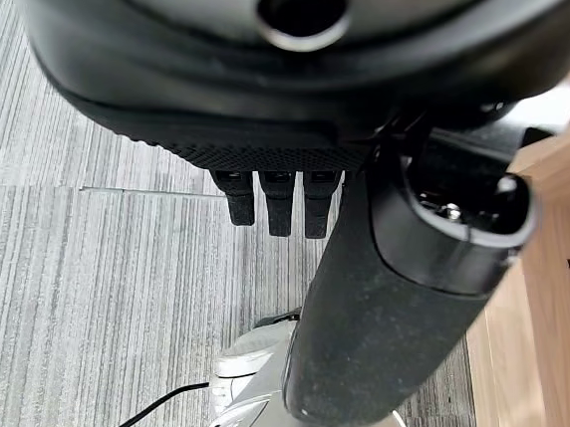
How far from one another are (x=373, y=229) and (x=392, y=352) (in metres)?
0.036

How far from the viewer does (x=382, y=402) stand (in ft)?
0.288

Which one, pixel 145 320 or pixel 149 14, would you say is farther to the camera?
pixel 145 320

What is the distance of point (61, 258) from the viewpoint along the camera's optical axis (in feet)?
2.037

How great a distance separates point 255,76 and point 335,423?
11.1 centimetres

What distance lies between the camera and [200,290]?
63.0cm

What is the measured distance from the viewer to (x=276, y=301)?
63.8cm

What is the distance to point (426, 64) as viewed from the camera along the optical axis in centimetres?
4.7

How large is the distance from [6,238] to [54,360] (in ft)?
0.856

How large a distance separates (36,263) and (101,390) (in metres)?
0.278

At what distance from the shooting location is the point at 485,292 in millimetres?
59

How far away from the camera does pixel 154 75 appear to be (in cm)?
5.1

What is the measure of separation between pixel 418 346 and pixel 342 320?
19 mm

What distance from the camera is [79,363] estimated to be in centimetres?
57.2

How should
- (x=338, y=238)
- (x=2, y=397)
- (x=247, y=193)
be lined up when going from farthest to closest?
(x=2, y=397), (x=247, y=193), (x=338, y=238)

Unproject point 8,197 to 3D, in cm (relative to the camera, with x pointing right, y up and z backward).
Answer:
(-56.5, 3.2, -64.5)

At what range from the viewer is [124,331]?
1.950 ft

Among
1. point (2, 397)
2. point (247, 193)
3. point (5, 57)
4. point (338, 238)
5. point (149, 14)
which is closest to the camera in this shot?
point (149, 14)

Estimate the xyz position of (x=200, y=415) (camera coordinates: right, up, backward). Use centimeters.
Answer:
(-15.9, -38.2, -56.9)

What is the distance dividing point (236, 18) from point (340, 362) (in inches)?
3.34

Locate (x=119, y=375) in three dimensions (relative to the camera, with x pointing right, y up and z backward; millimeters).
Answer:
(-310, -305, -573)

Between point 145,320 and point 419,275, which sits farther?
point 145,320

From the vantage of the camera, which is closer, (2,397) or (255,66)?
(255,66)
